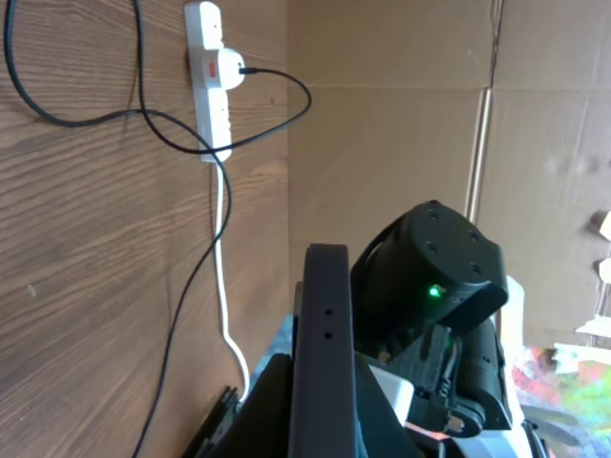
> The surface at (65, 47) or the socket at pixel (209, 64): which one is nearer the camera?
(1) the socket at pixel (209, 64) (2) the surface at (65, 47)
(2)
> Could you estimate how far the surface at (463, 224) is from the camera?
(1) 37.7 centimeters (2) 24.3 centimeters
(2)
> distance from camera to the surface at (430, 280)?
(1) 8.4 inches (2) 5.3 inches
(1)
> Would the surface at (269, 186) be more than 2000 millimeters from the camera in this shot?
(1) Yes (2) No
(2)
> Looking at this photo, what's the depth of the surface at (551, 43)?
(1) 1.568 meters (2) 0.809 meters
(2)
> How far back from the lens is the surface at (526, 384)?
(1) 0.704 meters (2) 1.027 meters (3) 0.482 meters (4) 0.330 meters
(2)
